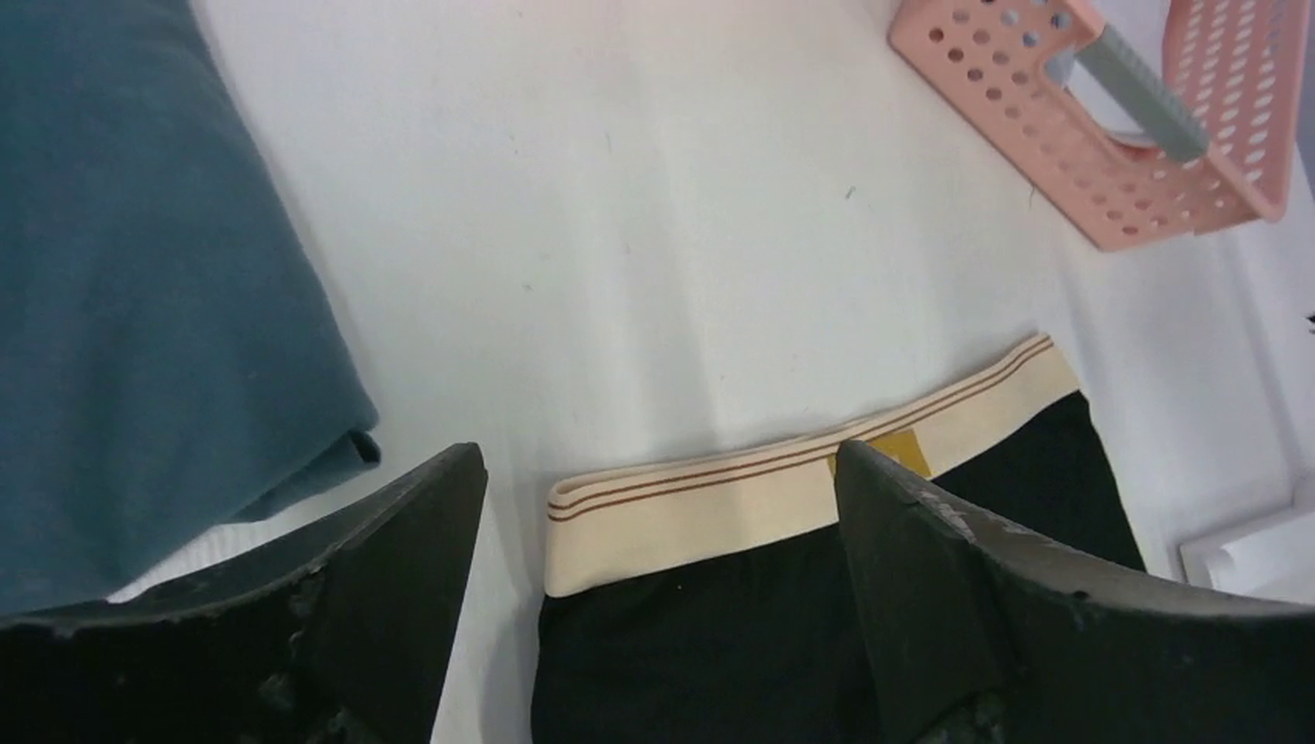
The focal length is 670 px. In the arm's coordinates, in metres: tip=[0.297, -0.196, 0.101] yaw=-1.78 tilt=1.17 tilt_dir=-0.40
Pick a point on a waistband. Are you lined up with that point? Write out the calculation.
Waistband: at (650, 518)
Going straight down, the gripper lands at: (555, 486)
Gap right in the image ≈ 0.037 m
Gap up in the image ≈ -0.010 m
Image right, in the arm's axes = (cos(yaw), sin(yaw)) = (cos(-1.78), sin(-1.78)) = (-0.208, -0.978)
Image up, in the arm's axes = (-sin(yaw), cos(yaw)) = (0.978, -0.208)
Move = gap right × image right + gap up × image up = 0.037 × (-0.208, -0.978) + (-0.010) × (0.978, -0.208) = (-0.017, -0.034) m
Goal = tip + move = (0.297, -0.196) + (-0.017, -0.034) = (0.280, -0.230) m
Length of the move = √((-0.017)² + (-0.034)²) = 0.038 m
Lined up (within 0.02 m)? 0.038 ≥ 0.02, so no
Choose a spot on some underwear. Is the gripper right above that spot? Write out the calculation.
Underwear: at (700, 642)
Going straight down, the gripper lands at: (555, 486)
Gap right in the image ≈ 0.054 m
Gap up in the image ≈ -0.052 m
Image right, in the arm's axes = (cos(yaw), sin(yaw)) = (cos(-1.78), sin(-1.78)) = (-0.208, -0.978)
Image up, in the arm's axes = (-sin(yaw), cos(yaw)) = (0.978, -0.208)
Move = gap right × image right + gap up × image up = 0.054 × (-0.208, -0.978) + (-0.052) × (0.978, -0.208) = (-0.062, -0.042) m
Goal = tip + move = (0.297, -0.196) + (-0.062, -0.042) = (0.235, -0.238) m
Length of the move = √((-0.062)² + (-0.042)²) = 0.075 m
Lined up (within 0.02 m)? 0.075 ≥ 0.02, so no
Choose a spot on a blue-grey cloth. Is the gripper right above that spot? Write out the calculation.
Blue-grey cloth: at (189, 411)
Going straight down, the gripper lands at: (555, 486)
Gap right in the image ≈ -0.101 m
Gap up in the image ≈ 0.014 m
Image right, in the arm's axes = (cos(yaw), sin(yaw)) = (cos(-1.78), sin(-1.78)) = (-0.208, -0.978)
Image up, in the arm's axes = (-sin(yaw), cos(yaw)) = (0.978, -0.208)
Move = gap right × image right + gap up × image up = -0.101 × (-0.208, -0.978) + 0.014 × (0.978, -0.208) = (0.035, 0.096) m
Goal = tip + move = (0.297, -0.196) + (0.035, 0.096) = (0.332, -0.100) m
Length of the move = √(0.035² + 0.096²) = 0.102 m
Lined up (within 0.02 m)? 0.102 ≥ 0.02, so no
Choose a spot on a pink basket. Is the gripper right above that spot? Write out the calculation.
Pink basket: at (1134, 197)
Going straight down, the gripper lands at: (555, 486)
Gap right in the image ≈ 0.300 m
Gap up in the image ≈ 0.159 m
Image right, in the arm's axes = (cos(yaw), sin(yaw)) = (cos(-1.78), sin(-1.78)) = (-0.208, -0.978)
Image up, in the arm's axes = (-sin(yaw), cos(yaw)) = (0.978, -0.208)
Move = gap right × image right + gap up × image up = 0.300 × (-0.208, -0.978) + 0.159 × (0.978, -0.208) = (0.093, -0.326) m
Goal = tip + move = (0.297, -0.196) + (0.093, -0.326) = (0.390, -0.522) m
Length of the move = √(0.093² + (-0.326)²) = 0.339 m
Lined up (within 0.02 m)? 0.339 ≥ 0.02, so no
